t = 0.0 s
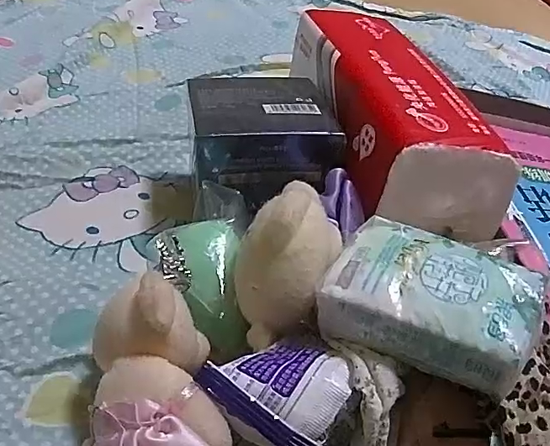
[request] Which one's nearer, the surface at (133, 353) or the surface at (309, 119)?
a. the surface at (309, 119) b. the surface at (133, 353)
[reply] b
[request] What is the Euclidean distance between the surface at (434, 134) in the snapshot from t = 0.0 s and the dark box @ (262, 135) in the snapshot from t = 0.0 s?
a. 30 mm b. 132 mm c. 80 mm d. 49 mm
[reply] c
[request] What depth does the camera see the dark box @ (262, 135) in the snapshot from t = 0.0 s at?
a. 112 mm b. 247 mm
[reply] b
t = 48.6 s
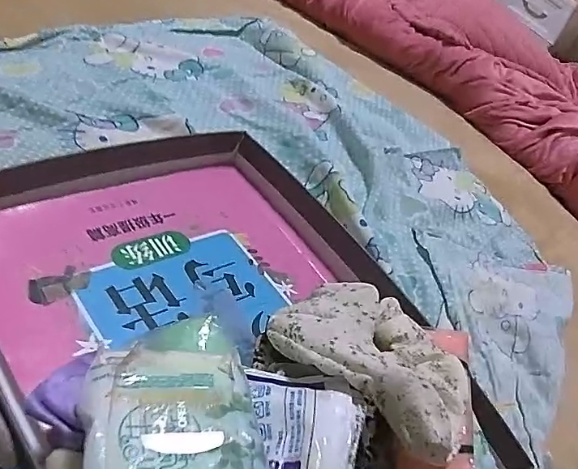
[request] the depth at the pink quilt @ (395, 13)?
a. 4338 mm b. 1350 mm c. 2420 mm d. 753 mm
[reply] d
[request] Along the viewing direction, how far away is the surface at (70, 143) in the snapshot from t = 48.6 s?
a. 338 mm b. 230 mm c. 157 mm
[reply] a
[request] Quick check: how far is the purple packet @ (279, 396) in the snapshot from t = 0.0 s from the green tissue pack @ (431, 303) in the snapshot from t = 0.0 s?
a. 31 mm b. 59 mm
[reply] b
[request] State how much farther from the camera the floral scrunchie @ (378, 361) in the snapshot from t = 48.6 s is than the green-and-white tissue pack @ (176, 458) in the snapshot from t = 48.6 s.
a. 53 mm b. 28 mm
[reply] a
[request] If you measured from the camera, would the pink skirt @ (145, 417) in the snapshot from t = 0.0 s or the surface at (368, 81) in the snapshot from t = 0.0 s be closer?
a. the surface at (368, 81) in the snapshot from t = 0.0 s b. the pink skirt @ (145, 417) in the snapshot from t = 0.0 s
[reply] b
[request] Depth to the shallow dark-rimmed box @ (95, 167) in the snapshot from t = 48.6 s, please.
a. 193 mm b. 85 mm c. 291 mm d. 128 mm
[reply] c
